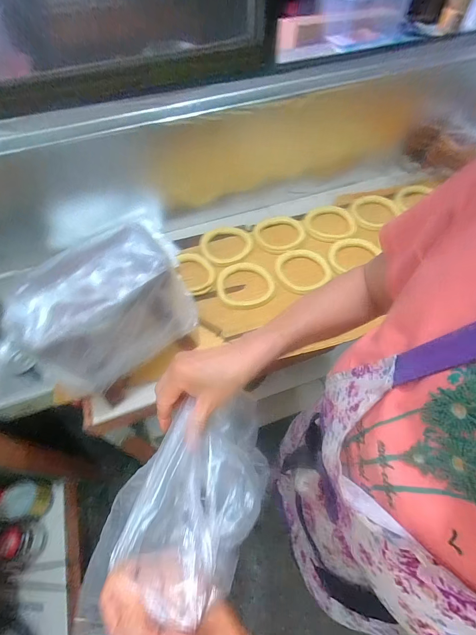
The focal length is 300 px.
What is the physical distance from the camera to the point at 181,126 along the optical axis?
74.1 cm

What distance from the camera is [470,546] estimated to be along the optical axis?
0.18 m

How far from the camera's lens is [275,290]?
0.78 meters

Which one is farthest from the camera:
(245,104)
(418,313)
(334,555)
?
(245,104)

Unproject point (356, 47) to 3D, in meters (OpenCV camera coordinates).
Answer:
(0.367, -0.838, 0.931)

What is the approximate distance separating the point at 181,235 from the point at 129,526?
0.85 meters

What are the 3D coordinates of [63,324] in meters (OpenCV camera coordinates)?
(-0.270, 0.011, 0.475)

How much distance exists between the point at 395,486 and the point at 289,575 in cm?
114.6

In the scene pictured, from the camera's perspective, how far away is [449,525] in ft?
0.63

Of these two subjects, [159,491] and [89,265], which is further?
[89,265]

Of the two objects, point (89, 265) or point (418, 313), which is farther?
point (89, 265)

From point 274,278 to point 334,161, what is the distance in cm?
66.7

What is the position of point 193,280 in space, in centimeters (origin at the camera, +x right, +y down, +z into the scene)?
(-11.6, -9.8, 80.3)

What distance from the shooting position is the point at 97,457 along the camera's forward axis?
3.740 feet

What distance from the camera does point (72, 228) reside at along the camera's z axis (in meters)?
0.86

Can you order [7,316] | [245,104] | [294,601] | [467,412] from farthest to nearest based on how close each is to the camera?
[294,601] → [245,104] → [7,316] → [467,412]

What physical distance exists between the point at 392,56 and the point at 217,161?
22.23 inches

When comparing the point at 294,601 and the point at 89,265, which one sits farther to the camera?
the point at 294,601

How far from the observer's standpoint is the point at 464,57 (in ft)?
2.96

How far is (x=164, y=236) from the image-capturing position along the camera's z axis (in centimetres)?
94.3

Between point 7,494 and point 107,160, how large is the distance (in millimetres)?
892

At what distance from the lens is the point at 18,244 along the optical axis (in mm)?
853

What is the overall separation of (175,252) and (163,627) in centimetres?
77.3
